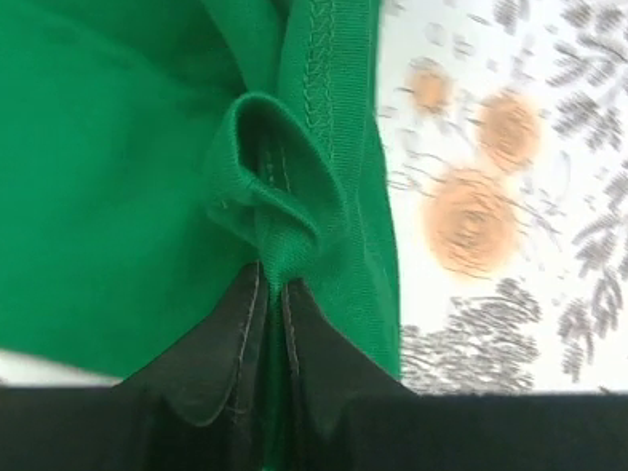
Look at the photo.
As far as I can tell, the spot at pixel 580,53 is 26.8 cm from the camera.
From the lens, the spot at pixel 200,79 is about 18.3 cm away.
For the spot at pixel 352,187 versus the spot at pixel 472,219, the deeper object is the spot at pixel 472,219.
Between the spot at pixel 117,93 and the spot at pixel 240,329, the greater distance from the camera belongs to the spot at pixel 117,93.
Measured point to point, the spot at pixel 472,219 and the spot at pixel 240,329 are 15.8 cm apart.
The distance from the spot at pixel 117,93 to the spot at pixel 200,79 is 2.5 cm.
Measured from the camera, the spot at pixel 537,170 is 25.6 cm away.
